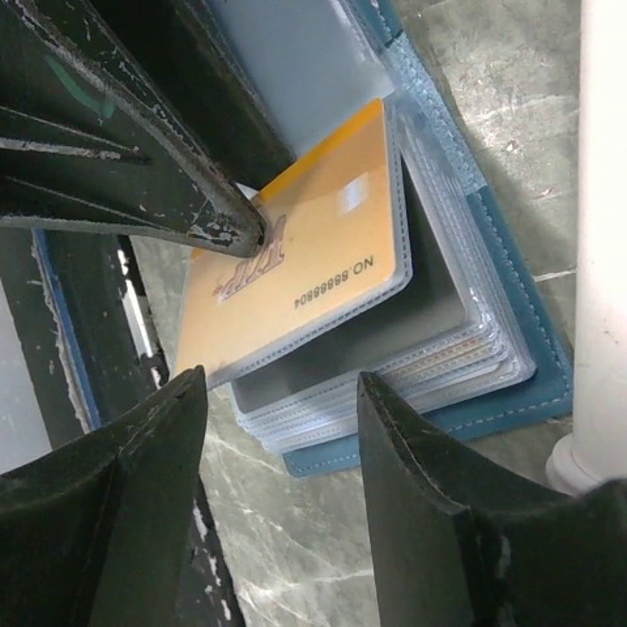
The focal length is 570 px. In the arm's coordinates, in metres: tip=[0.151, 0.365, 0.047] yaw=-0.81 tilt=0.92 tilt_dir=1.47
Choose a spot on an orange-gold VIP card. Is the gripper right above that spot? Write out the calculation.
Orange-gold VIP card: pixel (269, 299)
Spot straight below the gripper: (306, 371)
Error right in the image ≈ 0.001 m
Error up in the image ≈ 0.023 m
Image right, in the arm's axes = (cos(yaw), sin(yaw)) = (cos(-0.81), sin(-0.81)) = (0.689, -0.724)
Image up, in the arm's axes = (-sin(yaw), cos(yaw)) = (0.724, 0.689)
Move = error right * image right + error up * image up = 0.001 * (0.689, -0.724) + 0.023 * (0.724, 0.689) = (0.017, 0.015) m
Goal = tip + move = (0.151, 0.365) + (0.017, 0.015) = (0.168, 0.380) m
Length of the move = sqrt(0.017^2 + 0.015^2) = 0.023 m
Lined up (within 0.02 m)? 0.023 >= 0.02, so no
